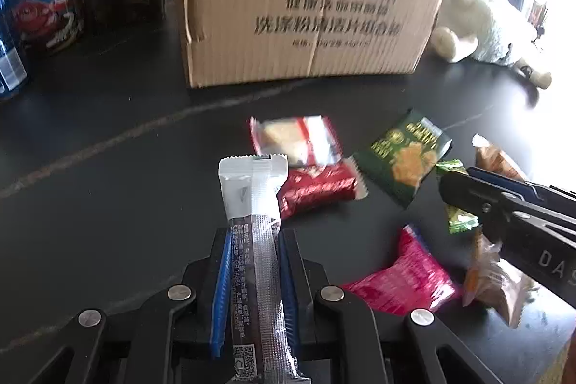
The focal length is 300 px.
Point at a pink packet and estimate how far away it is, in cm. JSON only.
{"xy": [403, 279], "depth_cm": 12.4}
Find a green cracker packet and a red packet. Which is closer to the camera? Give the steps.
Green cracker packet: pixel (403, 154), depth ≈ 19.9 cm
Red packet: pixel (319, 190), depth ≈ 16.8 cm
Depths: 16.8 < 19.9
Closer: red packet
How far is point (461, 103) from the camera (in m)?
0.269
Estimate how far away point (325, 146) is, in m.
0.204
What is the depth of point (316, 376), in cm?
11.9
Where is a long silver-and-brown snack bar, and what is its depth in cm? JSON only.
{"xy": [258, 269], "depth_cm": 11.1}
